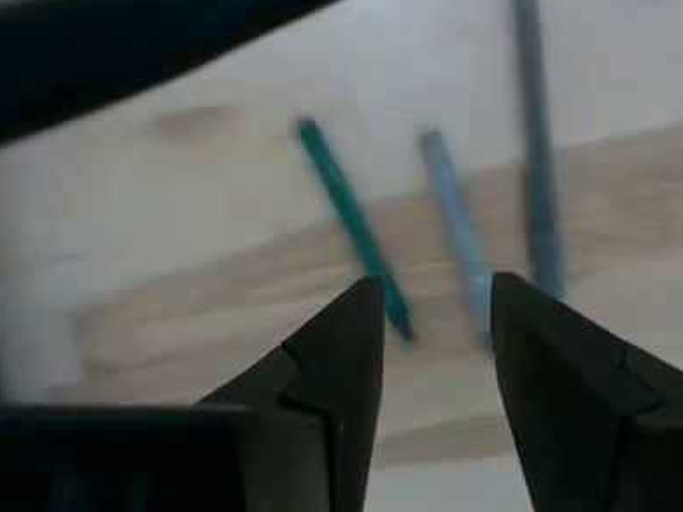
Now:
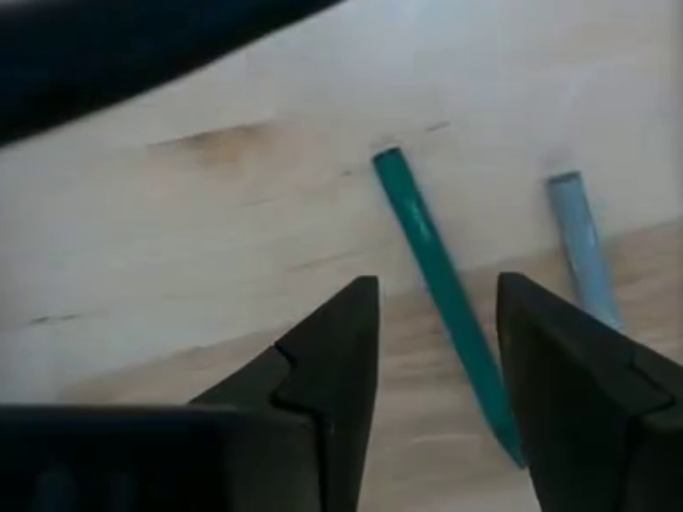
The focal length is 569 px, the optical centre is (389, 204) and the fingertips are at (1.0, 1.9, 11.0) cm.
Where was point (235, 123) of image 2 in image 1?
[198, 107]
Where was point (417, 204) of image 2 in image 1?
[330, 159]
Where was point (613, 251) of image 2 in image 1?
[466, 186]
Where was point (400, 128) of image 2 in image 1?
[317, 106]
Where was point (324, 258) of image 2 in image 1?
[265, 202]
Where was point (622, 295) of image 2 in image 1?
[474, 218]
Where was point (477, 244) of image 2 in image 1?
[372, 185]
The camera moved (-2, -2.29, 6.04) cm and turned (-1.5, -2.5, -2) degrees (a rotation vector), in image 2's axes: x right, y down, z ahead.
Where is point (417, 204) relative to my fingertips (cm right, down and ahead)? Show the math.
In image 1: (330, 159)
Lens distortion: small
With the camera's turn undone = (330, 159) rotated by (1.5, 2.5, 2) degrees = (357, 143)
Shift in y = 143 - 204 = -61 px
Pixels from centre = 143 - 204 = -61 px
Depth = (focal length * move down - pixels from centre * move ahead) / shift = (569 * (-2.29) - (-61) * 6.04) / (-61) = (-1303.01 - (-368.44)) / (-61) = -934.57 / (-61) = 15.3 cm
Right of the camera = (x - centre x) * depth / focal length = (417 - 389) * 15.3 / 569 = 0.8 cm
Down from the camera = (y - centre y) * depth / focal length = (204 - 204) * 15.3 / 569 = 0.0 cm
From the fingertips = (right, down, depth) - fingertips = (0.8, 0.0, 15.3) - (1.0, 1.9, 11.0) = (-0.2, -1.9, 4.3) cm
If I closed now, would that point be between the fingertips? no
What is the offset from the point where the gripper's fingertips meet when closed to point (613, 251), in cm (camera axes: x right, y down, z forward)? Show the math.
In image 1: (466, 186)
Lens distortion: small
With the camera's turn undone = (466, 186) rotated by (1.5, 2.5, 2) degrees = (492, 174)
Shift in x = 492 - 613 = -121 px
Pixels from centre = 492 - 389 = 103 px
Depth = (focal length * move right - pixels from centre * move ahead) / shift = (569 * (-2) - 103 * 6.04) / (-121) = (-1138 - 622.12) / (-121) = -1760.12 / (-121) = 14.5 cm
Right of the camera = (x - centre x) * depth / focal length = (613 - 389) * 14.5 / 569 = 5.7 cm
Down from the camera = (y - centre y) * depth / focal length = (251 - 204) * 14.5 / 569 = 1.2 cm
From the fingertips = (right, down, depth) - fingertips = (5.7, 1.2, 14.5) - (1.0, 1.9, 11.0) = (4.7, -0.7, 3.5) cm
If I closed now, would that point be between the fingertips? no
